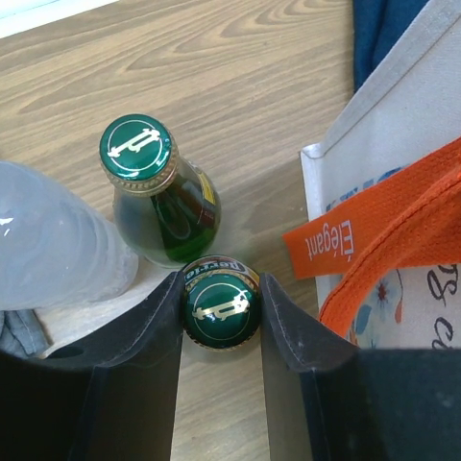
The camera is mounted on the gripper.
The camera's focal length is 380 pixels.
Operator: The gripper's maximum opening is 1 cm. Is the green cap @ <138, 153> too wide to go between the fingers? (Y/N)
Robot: Y
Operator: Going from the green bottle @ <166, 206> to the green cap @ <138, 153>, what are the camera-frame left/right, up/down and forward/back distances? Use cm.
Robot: 0.2 cm left, 1.5 cm up, 4.3 cm back
